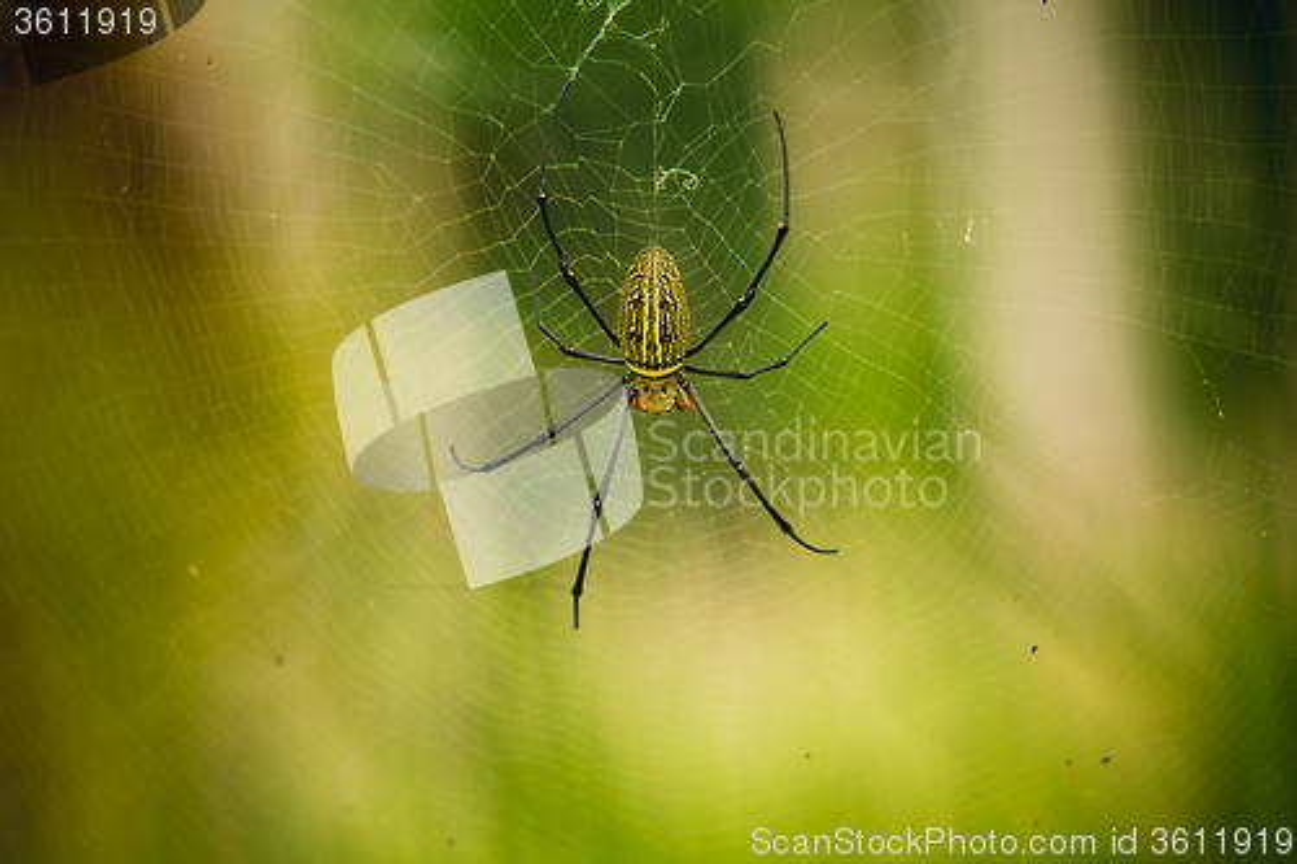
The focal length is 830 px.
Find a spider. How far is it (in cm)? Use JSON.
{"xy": [649, 356], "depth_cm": 23.1}
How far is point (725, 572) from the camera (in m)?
0.298
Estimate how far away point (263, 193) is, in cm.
22.6
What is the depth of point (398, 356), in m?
0.262
